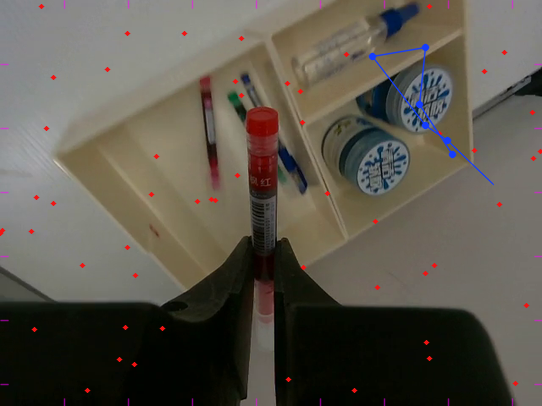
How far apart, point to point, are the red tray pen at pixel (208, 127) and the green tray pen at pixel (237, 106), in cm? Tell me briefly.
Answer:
Somewhere around 3.3 cm.
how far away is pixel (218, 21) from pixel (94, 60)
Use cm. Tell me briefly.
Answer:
10.5 cm or so.
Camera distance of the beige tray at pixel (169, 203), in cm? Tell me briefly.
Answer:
Roughly 33.9 cm from the viewpoint.
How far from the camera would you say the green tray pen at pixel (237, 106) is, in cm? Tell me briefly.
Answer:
31.1 cm.
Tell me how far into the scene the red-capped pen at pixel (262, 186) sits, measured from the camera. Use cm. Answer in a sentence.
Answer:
The red-capped pen at pixel (262, 186) sits about 10.8 cm away.
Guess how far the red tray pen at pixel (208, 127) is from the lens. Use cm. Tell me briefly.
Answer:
Estimated at 30.9 cm.
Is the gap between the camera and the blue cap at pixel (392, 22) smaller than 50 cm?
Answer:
yes
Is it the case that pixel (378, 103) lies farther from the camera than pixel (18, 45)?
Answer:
yes
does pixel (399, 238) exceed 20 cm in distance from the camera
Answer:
yes
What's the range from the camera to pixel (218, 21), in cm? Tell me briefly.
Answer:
Estimated at 27.8 cm.
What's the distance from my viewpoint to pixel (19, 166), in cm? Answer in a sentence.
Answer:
Pixel (19, 166) sits about 27.8 cm away.
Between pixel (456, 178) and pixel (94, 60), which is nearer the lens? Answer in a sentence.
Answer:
The closer one is pixel (94, 60).
